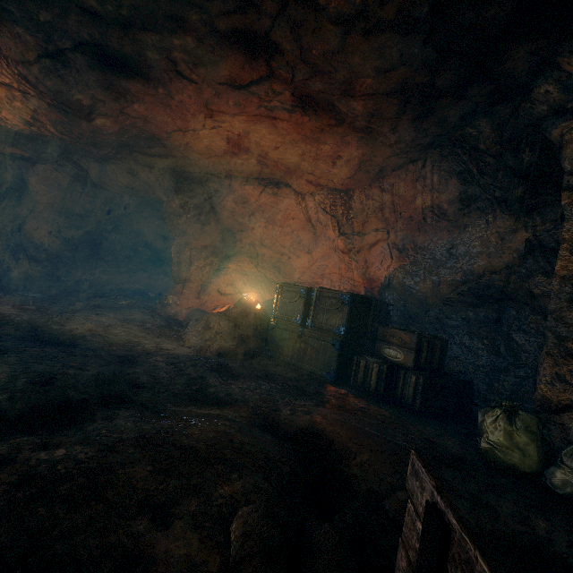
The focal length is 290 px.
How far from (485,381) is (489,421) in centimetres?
233

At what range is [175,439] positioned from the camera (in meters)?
2.38

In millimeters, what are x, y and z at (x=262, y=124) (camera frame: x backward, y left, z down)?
(-5891, 488, -3323)

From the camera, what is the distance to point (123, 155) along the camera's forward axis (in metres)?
9.07

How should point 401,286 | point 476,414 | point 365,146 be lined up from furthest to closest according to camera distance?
1. point 401,286
2. point 365,146
3. point 476,414

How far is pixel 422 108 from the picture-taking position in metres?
4.79

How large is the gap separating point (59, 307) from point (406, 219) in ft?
34.9

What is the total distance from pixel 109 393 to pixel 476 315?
21.6 feet

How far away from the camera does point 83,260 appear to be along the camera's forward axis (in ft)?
43.5

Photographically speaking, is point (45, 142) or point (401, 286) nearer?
point (401, 286)

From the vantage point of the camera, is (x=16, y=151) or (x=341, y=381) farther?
(x=16, y=151)

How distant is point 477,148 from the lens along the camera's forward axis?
4.95 m

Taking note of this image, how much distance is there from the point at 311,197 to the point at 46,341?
7.42m

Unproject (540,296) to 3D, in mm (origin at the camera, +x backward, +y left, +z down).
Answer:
(-4824, -4274, 173)

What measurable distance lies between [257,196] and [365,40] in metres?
6.11

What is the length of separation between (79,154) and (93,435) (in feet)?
37.5

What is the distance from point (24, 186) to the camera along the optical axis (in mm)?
11922

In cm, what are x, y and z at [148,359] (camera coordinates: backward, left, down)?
(-489, 236, 125)

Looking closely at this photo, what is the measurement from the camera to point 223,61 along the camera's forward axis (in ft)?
14.8

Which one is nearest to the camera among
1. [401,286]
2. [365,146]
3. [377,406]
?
[377,406]

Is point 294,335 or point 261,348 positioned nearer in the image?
point 294,335

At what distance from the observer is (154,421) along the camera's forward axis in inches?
109

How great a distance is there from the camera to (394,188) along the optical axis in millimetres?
7258
